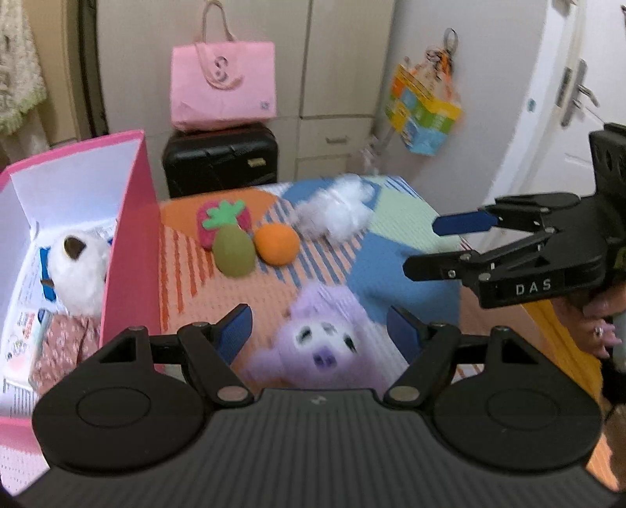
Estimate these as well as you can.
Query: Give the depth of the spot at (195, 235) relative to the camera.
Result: about 308 mm
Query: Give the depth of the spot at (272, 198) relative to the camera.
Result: about 375 mm
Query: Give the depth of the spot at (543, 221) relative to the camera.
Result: about 158 mm
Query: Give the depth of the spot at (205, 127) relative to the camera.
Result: about 790 mm
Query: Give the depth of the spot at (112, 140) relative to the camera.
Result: about 244 mm
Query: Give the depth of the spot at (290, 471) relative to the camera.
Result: about 37 mm
